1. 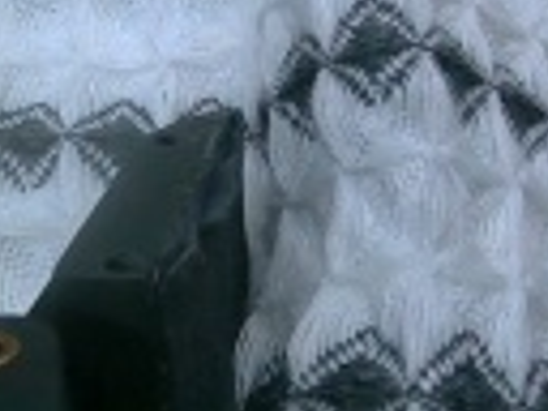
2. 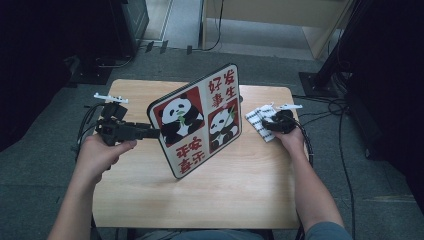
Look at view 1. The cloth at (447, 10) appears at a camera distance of 3.4in.
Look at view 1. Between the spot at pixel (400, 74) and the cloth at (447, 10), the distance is 0.4in.
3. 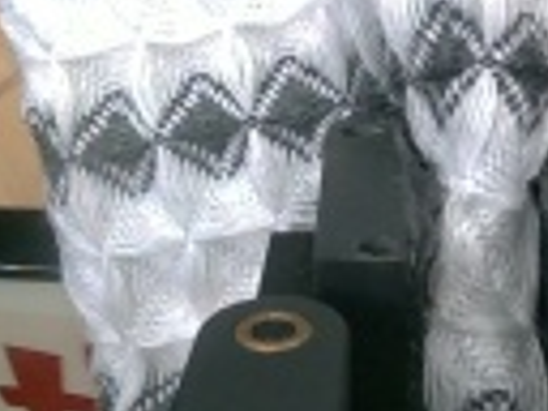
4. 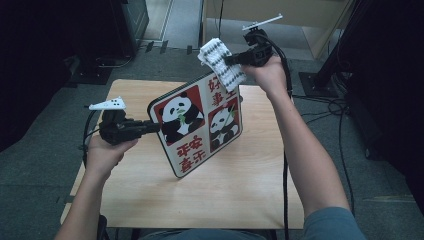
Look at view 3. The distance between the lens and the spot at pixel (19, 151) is 21.2in.
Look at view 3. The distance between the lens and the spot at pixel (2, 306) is 5.5in.
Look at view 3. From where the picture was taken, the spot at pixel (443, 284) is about 3.4in away.
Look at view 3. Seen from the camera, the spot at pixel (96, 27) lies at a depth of 4.0in.
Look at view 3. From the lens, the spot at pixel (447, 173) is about 3.4in away.
